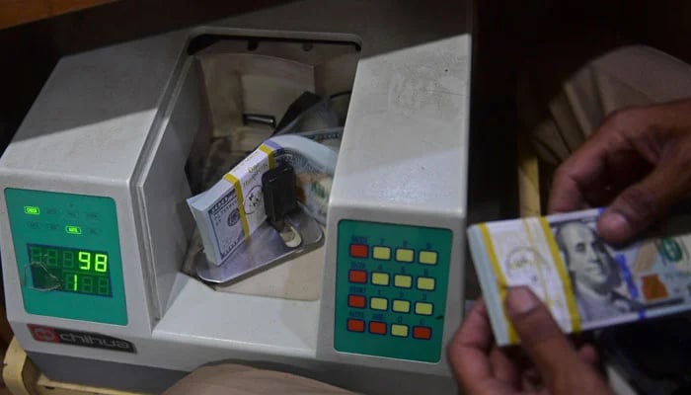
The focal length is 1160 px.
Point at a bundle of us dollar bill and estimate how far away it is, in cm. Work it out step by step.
Position in the image: (247, 197)
Endpoints: (199, 232), (330, 149)
Size in pixels = sqrt((330 - 199)^2 + (232 - 149)^2) = 155 px
True size ≈ 11.8 cm
Depth = focal length * true size / size in pixels = 1160 * 11.8 / 155 = 88.3 cm
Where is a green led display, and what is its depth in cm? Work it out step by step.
Position in the image: (67, 255)
Endpoints: (31, 190), (107, 323)
Size in pixels = sqrt((107 - 31)^2 + (323 - 190)^2) = 153 px
True size ≈ 11.2 cm
Depth = focal length * true size / size in pixels = 1160 * 11.2 / 153 = 84.9 cm
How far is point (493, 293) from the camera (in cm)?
71.9
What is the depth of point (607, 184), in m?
0.825
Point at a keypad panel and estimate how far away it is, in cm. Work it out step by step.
Position in the image: (391, 289)
Endpoints: (391, 224), (392, 356)
Size in pixels = sqrt((392 - 391)^2 + (356 - 224)^2) = 132 px
True size ≈ 9.3 cm
Depth = focal length * true size / size in pixels = 1160 * 9.3 / 132 = 81.7 cm
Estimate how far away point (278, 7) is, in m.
0.925
